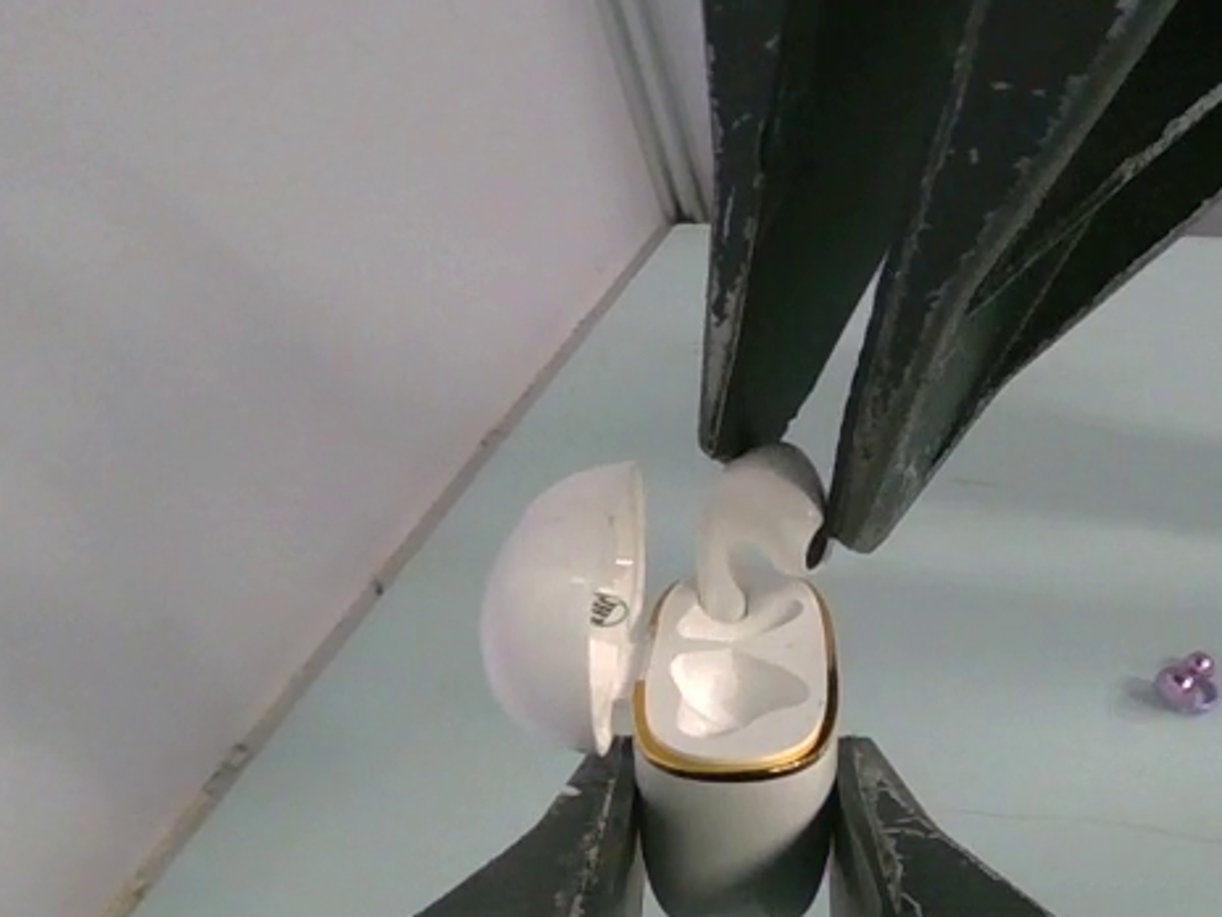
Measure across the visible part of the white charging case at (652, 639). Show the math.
Physical span ≈ 5.4 cm
Edges: (539, 496), (825, 857)
Span in pixels = √((825 − 539)² + (857 − 496)²) = 461 px
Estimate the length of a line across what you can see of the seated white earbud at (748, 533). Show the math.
Physical span ≈ 1.5 cm
Edges: (696, 533), (823, 533)
Span in pixels = 823 − 696 = 127 px
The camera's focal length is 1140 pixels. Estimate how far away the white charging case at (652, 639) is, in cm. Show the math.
Distance = focal length × physical span ÷ span in pixels = 1140 × 5.4 ÷ 461 = 13.4 cm
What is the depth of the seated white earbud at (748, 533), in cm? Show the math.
Distance = focal length × physical span ÷ span in pixels = 1140 × 1.5 ÷ 127 = 13.5 cm
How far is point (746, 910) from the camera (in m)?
0.12
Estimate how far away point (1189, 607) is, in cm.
53.2
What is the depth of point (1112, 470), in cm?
60.2
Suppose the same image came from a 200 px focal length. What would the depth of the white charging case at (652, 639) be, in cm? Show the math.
Distance = focal length × physical span ÷ span in pixels = 200 × 5.4 ÷ 461 = 2.3 cm
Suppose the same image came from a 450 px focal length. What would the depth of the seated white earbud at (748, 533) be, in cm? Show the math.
Distance = focal length × physical span ÷ span in pixels = 450 × 1.5 ÷ 127 = 5.3 cm
